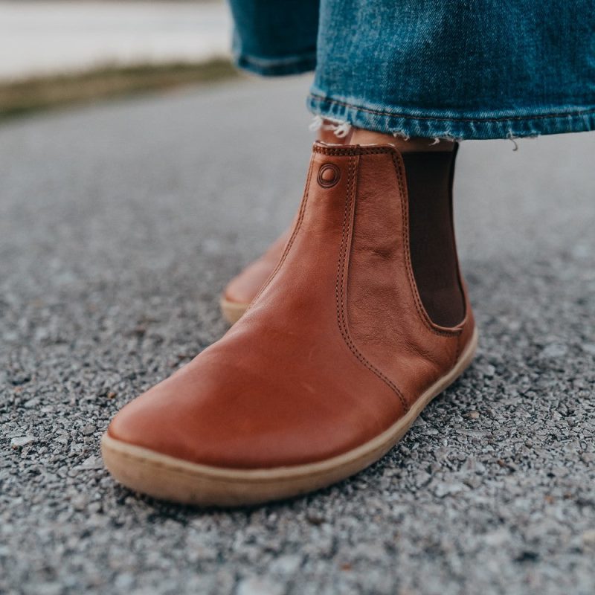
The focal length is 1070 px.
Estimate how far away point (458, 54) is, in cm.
60.2
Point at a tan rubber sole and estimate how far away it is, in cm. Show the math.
Position in the image: (256, 480)
Endpoints: (128, 486), (470, 361)
Size in pixels = sqrt((470 - 128)^2 + (486 - 361)^2) = 364 px
Physical size ≈ 19.0 cm
Depth = focal length * physical size / size in pixels = 1070 * 19.0 / 364 = 55.9 cm
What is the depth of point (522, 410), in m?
0.663
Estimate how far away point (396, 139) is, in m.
0.630
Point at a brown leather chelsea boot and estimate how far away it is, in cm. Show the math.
Position in the image: (307, 354)
Endpoints: (179, 500), (453, 161)
Size in pixels = sqrt((453 - 179)^2 + (500 - 161)^2) = 436 px
Physical size ≈ 24.7 cm
Depth = focal length * physical size / size in pixels = 1070 * 24.7 / 436 = 60.6 cm
